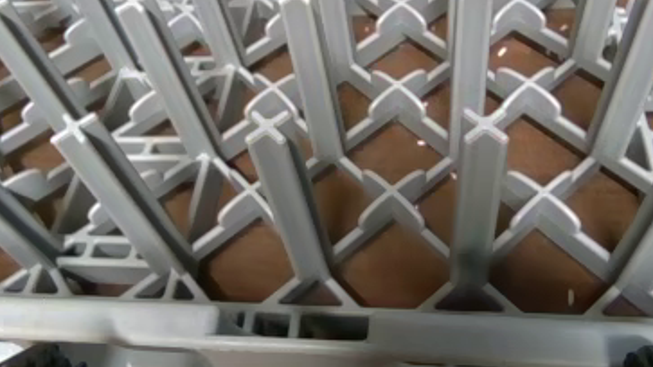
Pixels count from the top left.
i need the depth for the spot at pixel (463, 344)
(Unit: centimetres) Its depth is about 9.9 cm.
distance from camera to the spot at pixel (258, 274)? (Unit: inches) 8.8 in, roughly.
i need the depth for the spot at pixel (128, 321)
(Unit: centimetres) Roughly 11.2 cm from the viewpoint.
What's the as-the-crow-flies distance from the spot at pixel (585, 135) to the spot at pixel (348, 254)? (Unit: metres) Just about 0.102 m.
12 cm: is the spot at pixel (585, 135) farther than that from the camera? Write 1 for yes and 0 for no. 1
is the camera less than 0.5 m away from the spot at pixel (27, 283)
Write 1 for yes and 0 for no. 1
